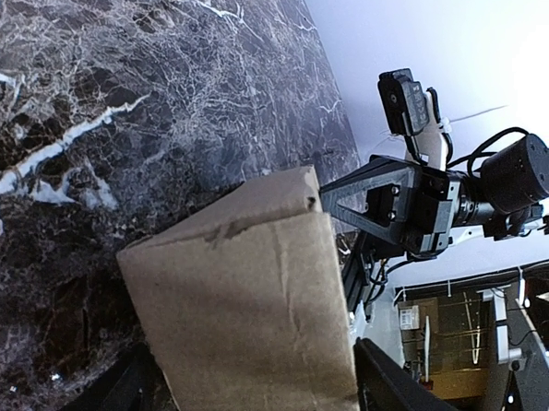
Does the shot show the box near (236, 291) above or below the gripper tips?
Above.

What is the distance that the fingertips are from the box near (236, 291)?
Around 30 millimeters.

